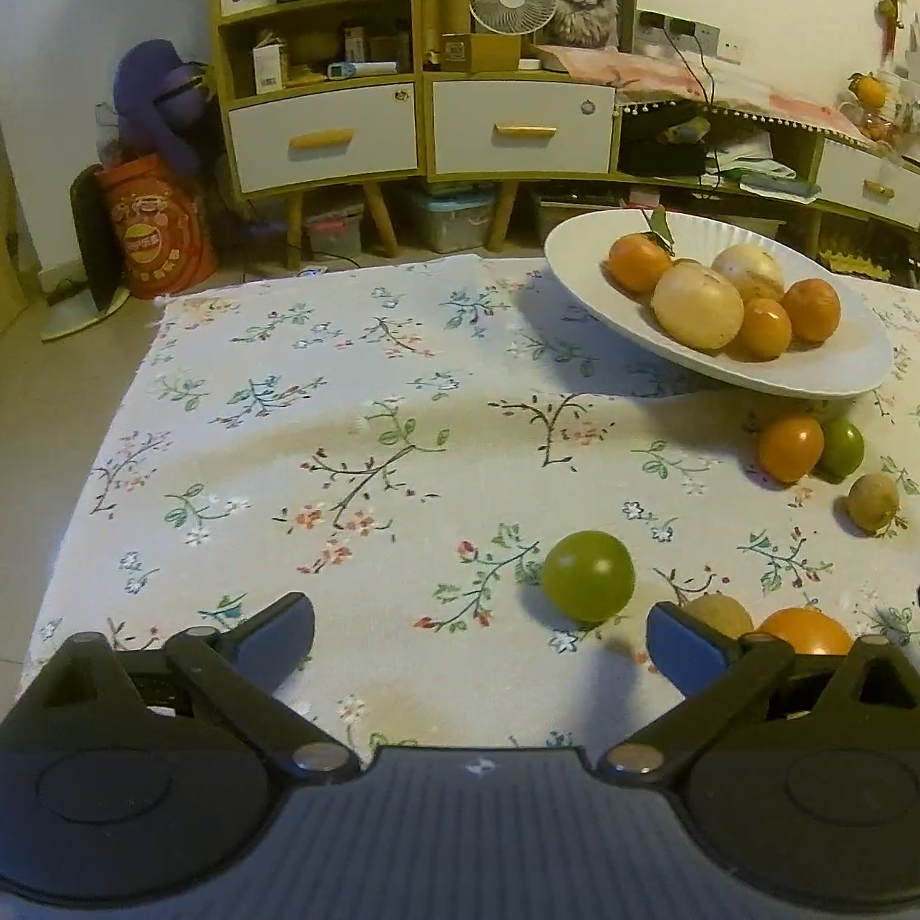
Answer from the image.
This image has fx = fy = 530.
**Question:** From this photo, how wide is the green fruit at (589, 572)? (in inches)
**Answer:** 1.1 in

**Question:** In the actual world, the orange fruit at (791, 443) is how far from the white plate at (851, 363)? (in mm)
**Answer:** 87 mm

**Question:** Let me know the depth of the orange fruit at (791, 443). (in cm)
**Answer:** 20.2 cm

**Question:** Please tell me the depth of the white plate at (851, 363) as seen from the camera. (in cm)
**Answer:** 23.2 cm

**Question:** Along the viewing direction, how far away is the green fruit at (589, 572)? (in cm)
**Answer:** 15.9 cm

